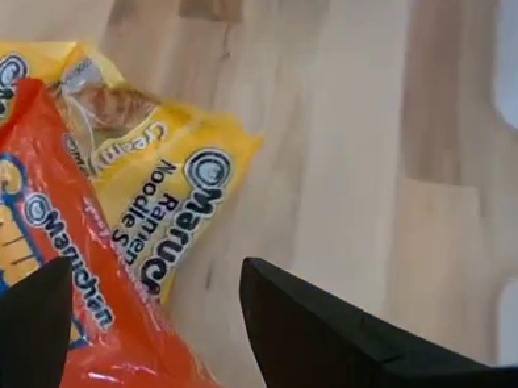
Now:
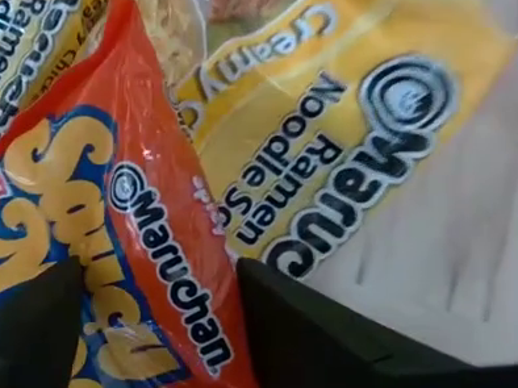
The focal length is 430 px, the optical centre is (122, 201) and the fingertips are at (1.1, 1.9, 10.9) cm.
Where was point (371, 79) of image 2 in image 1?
[190, 161]
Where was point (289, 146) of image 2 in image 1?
[148, 201]
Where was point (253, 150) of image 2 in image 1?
[126, 204]
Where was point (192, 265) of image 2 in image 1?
[85, 259]
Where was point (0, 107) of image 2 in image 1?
out of view
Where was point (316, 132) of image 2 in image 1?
[162, 191]
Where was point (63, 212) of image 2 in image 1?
out of view
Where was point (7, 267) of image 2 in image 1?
out of view
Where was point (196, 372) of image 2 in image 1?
[93, 330]
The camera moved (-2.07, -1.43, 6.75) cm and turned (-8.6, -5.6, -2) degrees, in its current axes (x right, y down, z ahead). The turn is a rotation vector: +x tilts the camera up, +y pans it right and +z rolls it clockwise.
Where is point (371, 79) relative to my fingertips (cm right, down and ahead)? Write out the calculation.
Match in image 1: (190, 161)
Lens distortion: small
Corrected for the turn = (190, 161) rotated by (8.6, 5.6, 2) degrees = (239, 96)
Disparity in x = 239 − 371 = -132 px
Pixels from centre = 239 − 122 = 117 px
Depth = (focal length × move right − pixels from centre × move ahead) ÷ disparity = (430 × (-2.07) − 117 × 6.75) ÷ (-132) = (-890.1 − 789.75) ÷ (-132) = -1679.85 ÷ (-132) = 12.7 cm
Right of the camera = (x − centre x) × depth ÷ focal length = (371 − 122) × 12.7 ÷ 430 = 7.4 cm
Down from the camera = (y − centre y) × depth ÷ focal length = (79 − 201) × 12.7 ÷ 430 = -3.6 cm
Offset = (right, down, depth) − fingertips = (7.4, -3.6, 12.7) − (1.1, 1.9, 10.9) = (6.3, -5.5, 1.8) cm
Would the fingertips close on that exact spot? no
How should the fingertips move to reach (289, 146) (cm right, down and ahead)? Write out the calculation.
Match in image 1: (148, 201)
Lens distortion: small
Corrected for the turn = (148, 201) rotated by (8.6, 5.6, 2) degrees = (192, 137)
Disparity in x = 192 − 289 = -97 px
Pixels from centre = 192 − 122 = 70 px
Depth = (focal length × move right − pixels from centre × move ahead) ÷ disparity = (430 × (-2.07) − 70 × 6.75) ÷ (-97) = (-890.1 − 472.5) ÷ (-97) = -1362.6 ÷ (-97) = 14.0 cm
Right of the camera = (x − centre x) × depth ÷ focal length = (289 − 122) × 14.0 ÷ 430 = 5.4 cm
Down from the camera = (y − centre y) × depth ÷ focal length = (146 − 201) × 14.0 ÷ 430 = -1.8 cm
Offset = (right, down, depth) − fingertips = (5.4, -1.8, 14.0) − (1.1, 1.9, 10.9) = (4.3, -3.7, 3.1) cm
Would the fingertips close on that exact spot? no
